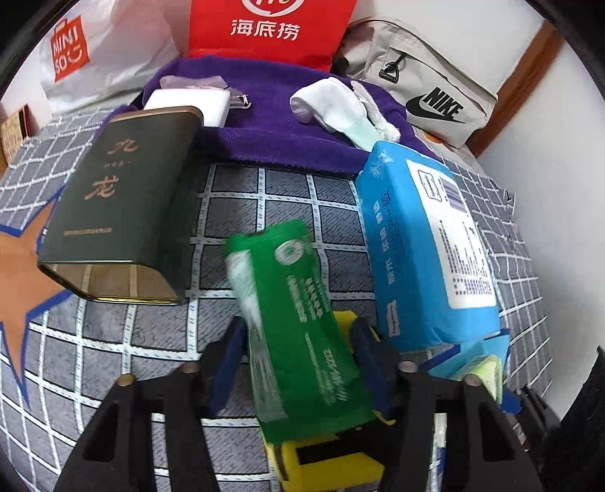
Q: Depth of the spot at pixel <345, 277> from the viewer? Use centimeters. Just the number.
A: 16.3
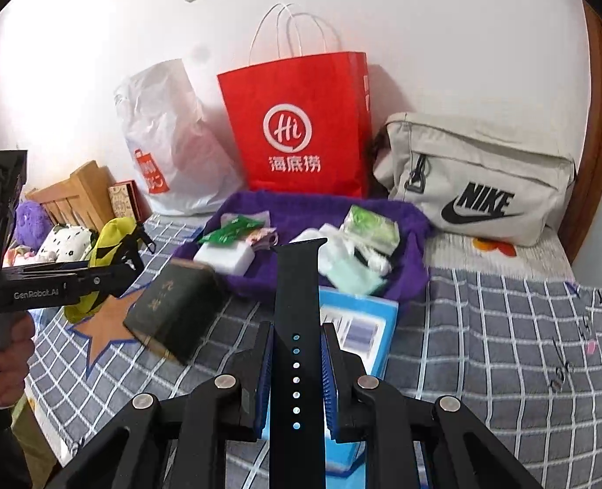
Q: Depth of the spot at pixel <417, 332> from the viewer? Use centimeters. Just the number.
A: 27.5
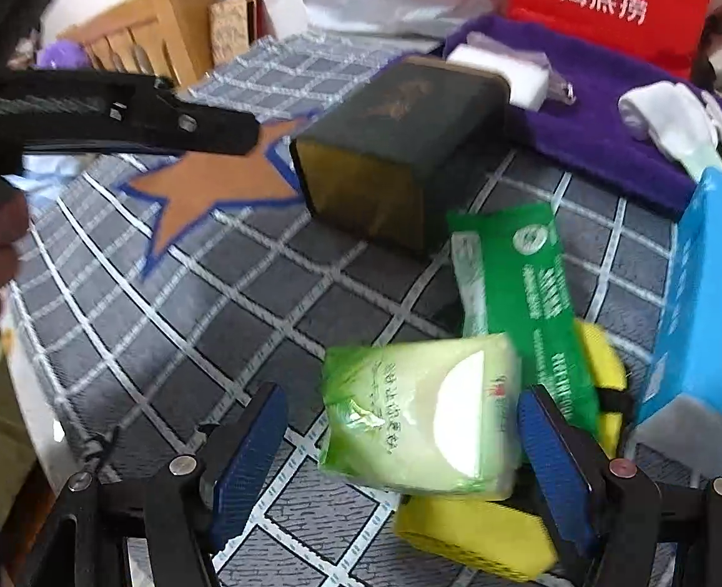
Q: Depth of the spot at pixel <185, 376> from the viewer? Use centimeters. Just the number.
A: 18.1
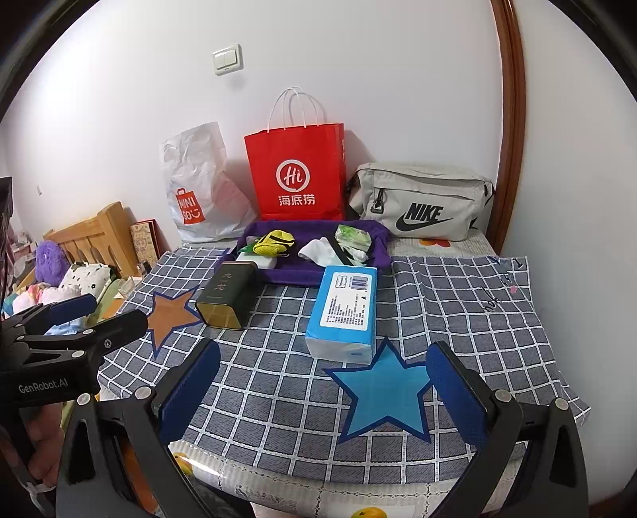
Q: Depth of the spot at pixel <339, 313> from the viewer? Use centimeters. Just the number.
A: 33.9
